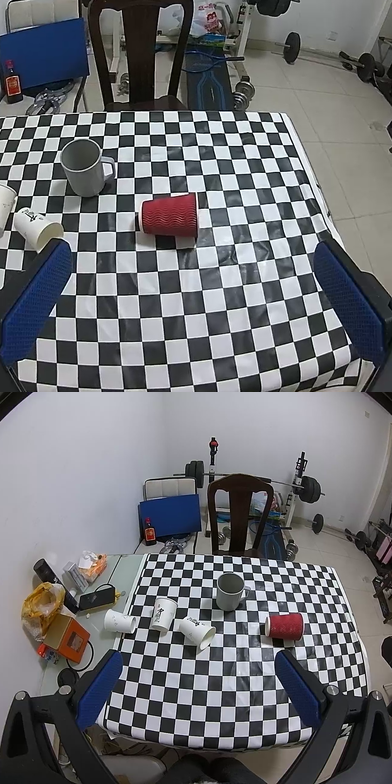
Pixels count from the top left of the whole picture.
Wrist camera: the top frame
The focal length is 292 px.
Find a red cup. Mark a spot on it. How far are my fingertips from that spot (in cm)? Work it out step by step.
Where the fingertips would meet: pixel (197, 237), depth ≈ 12.9 cm
Red cup: pixel (169, 214), depth ≈ 51.1 cm
Forward = object depth − fingertip depth = 51.1 − 12.9 = 38.2 cm
Right of the fingertips ≈ -4.6 cm
Down from the fingertips ≈ 6.6 cm
Straight-line distance = √(forward² + right² + down²) = √(38.2² + (-4.6)² + 6.6²) = 39.0 cm
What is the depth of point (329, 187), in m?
1.620
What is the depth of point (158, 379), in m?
0.374
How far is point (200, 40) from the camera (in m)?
2.013
